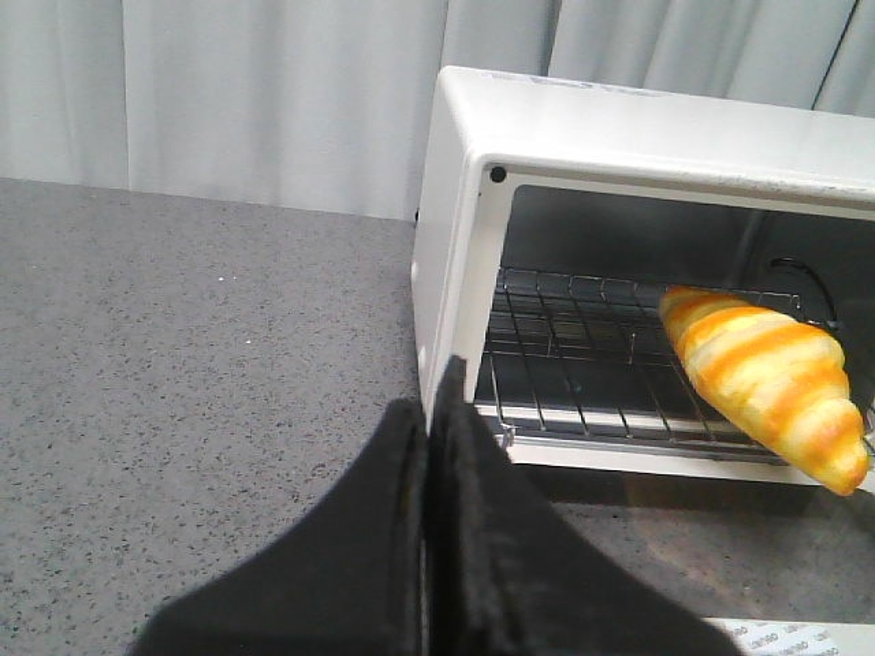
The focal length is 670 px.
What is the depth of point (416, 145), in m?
0.721
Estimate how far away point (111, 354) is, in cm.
46.6
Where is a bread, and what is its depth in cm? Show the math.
Location: (766, 381)
Endpoints: (737, 428), (805, 323)
Apparent size = sqrt((805 - 737)^2 + (428 - 323)^2) = 125 px
Actual size ≈ 6.9 cm
Depth = focal length * actual size / apparent size = 670 * 6.9 / 125 = 37.0 cm
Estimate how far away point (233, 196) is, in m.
0.727
